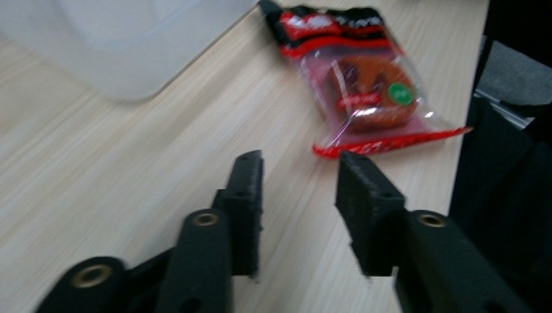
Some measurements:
[request] Distance between the red packet seen at (365, 85) and the point at (61, 230) please
[reply] 187 millimeters.
[request] For this image, determine the depth of the red packet seen at (365, 85).
[reply] 185 millimeters.
[request] Please report the distance between the lens and the point at (245, 176).
[reply] 87 millimeters.
[request] So how far away from us is the point at (358, 244) in this picture?
[reply] 84 millimeters.
[request] i need the depth for the point at (279, 168)
[reply] 169 millimeters.
